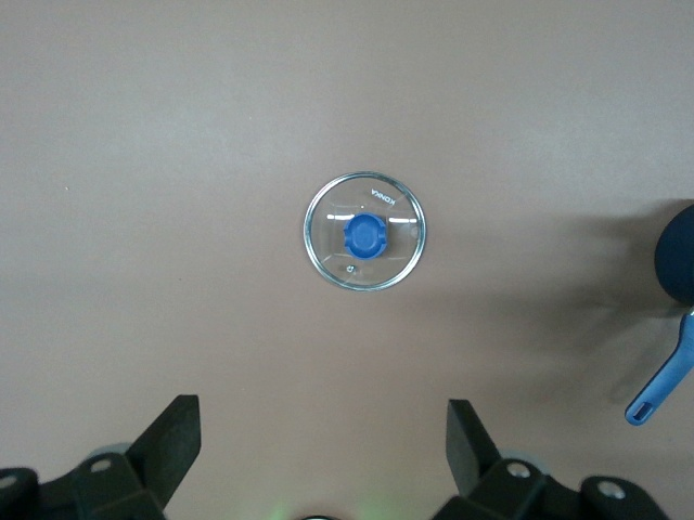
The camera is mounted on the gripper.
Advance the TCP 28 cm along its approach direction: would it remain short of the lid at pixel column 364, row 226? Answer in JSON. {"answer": true}
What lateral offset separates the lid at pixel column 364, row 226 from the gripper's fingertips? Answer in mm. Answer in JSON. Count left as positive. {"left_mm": -28}
